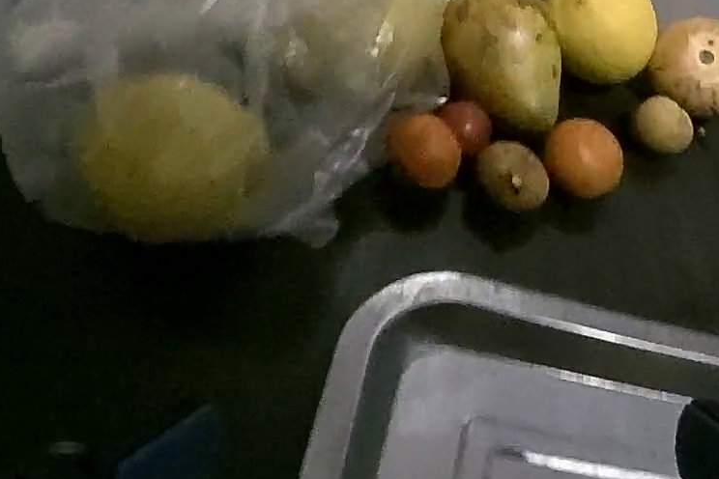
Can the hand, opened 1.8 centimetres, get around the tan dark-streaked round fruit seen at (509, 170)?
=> nope
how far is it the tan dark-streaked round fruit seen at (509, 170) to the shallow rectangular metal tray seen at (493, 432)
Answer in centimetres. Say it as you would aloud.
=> ten centimetres
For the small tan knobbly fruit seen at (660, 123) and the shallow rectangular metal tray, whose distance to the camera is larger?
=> the small tan knobbly fruit
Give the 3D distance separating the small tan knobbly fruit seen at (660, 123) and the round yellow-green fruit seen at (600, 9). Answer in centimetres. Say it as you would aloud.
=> six centimetres
